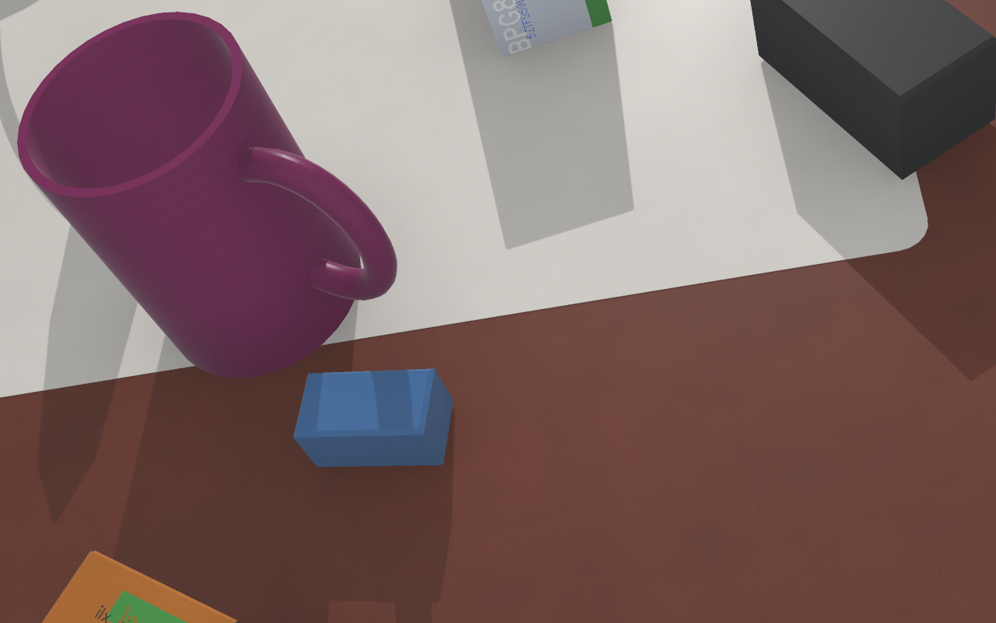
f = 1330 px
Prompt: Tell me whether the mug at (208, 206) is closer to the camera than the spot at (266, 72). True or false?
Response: True.

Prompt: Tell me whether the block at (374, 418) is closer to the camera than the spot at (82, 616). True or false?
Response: False.

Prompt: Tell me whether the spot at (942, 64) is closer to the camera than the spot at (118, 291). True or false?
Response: True.

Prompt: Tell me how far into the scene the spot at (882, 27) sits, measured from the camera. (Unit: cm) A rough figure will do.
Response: 40 cm.

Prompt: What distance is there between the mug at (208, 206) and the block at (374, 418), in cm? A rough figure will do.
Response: I get 8 cm.

